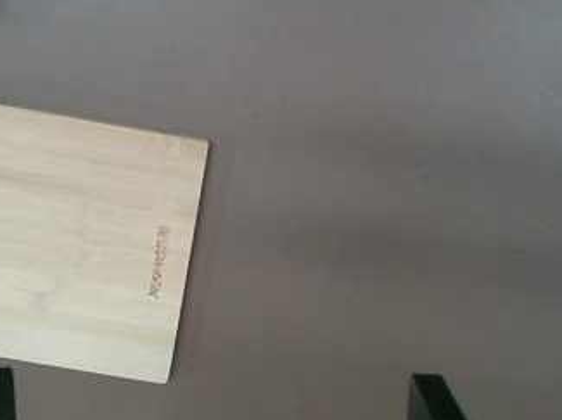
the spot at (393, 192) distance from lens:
63 cm.
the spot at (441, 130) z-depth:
62 cm.
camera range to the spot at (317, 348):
67 cm.
